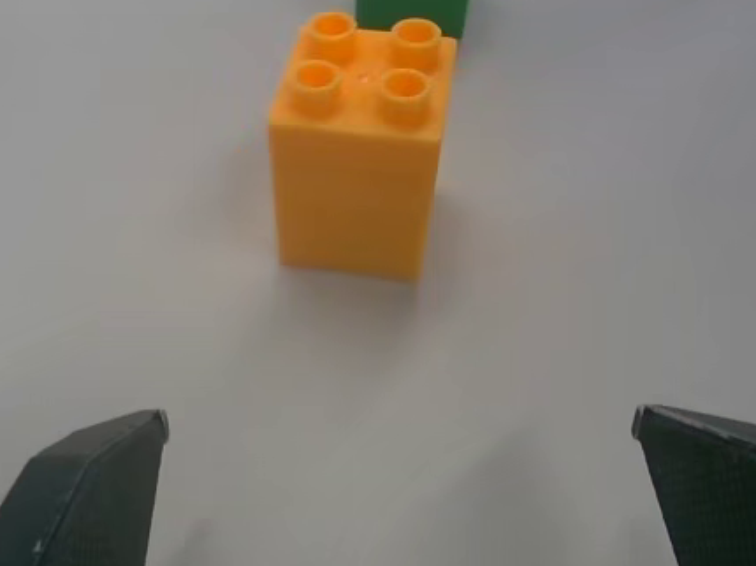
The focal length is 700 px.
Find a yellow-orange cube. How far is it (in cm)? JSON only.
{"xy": [363, 146], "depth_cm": 12.5}
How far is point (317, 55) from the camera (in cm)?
13.3
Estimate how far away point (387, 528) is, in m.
0.12
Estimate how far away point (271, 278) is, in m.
0.15
